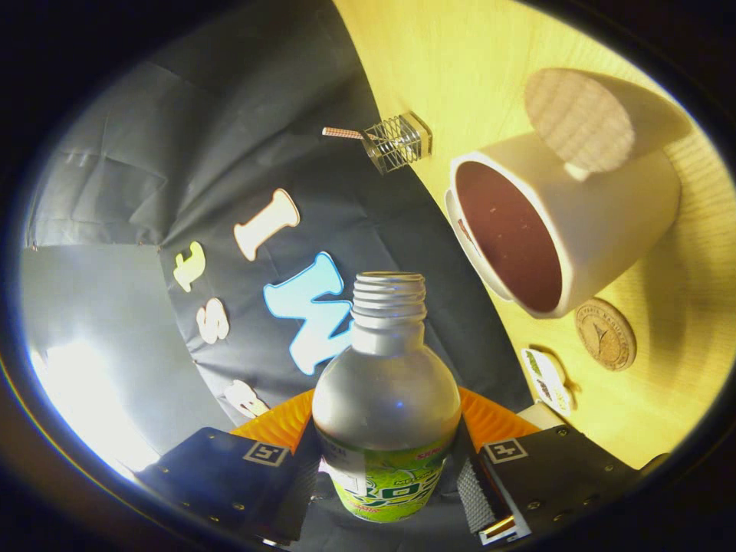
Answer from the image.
### Which would the camera see as farther away: the point at (238, 185) or the stick at (343, 133)?
Of the point at (238, 185) and the stick at (343, 133), the more distant from the viewpoint is the point at (238, 185).

### The point at (210, 295) is further than the point at (422, 98) by how much?
From the viewpoint, the point at (210, 295) is farther than the point at (422, 98) by approximately 0.594 meters.

### Which is closer to the camera if you compare the point at (221, 284) and the point at (382, 371)?
From the camera's viewpoint, the closer of the point at (221, 284) and the point at (382, 371) is the point at (382, 371).

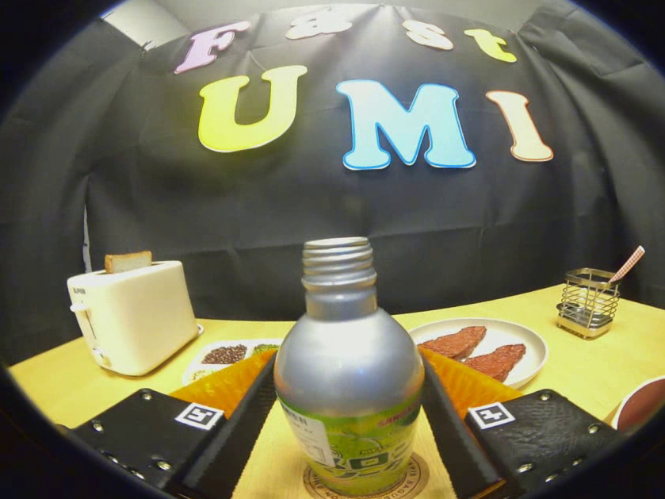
### Which would the camera see as farther away: the point at (254, 184) or the open bottle at (348, 375)?
Of the point at (254, 184) and the open bottle at (348, 375), the more distant from the viewpoint is the point at (254, 184).

### Which is closer to the camera if you compare the point at (223, 339) and the point at (302, 122)?
From the camera's viewpoint, the closer of the point at (223, 339) and the point at (302, 122) is the point at (223, 339).

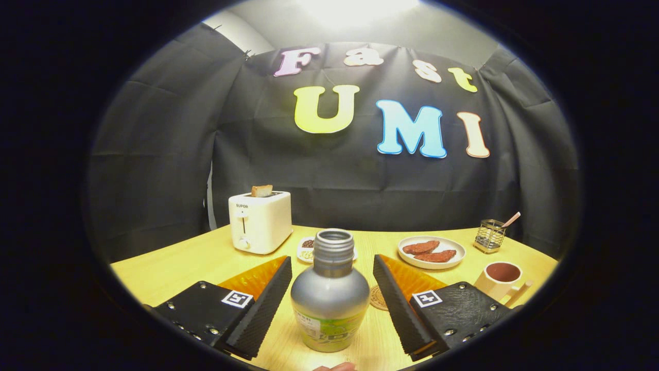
### Which would the camera see as farther away: the point at (431, 256) or the square black-and-white tag at (237, 299)?
Of the point at (431, 256) and the square black-and-white tag at (237, 299), the more distant from the viewpoint is the point at (431, 256).

### Which is closer to the camera if you compare the point at (404, 118) and the point at (427, 245)?
From the camera's viewpoint, the closer of the point at (404, 118) and the point at (427, 245) is the point at (427, 245).

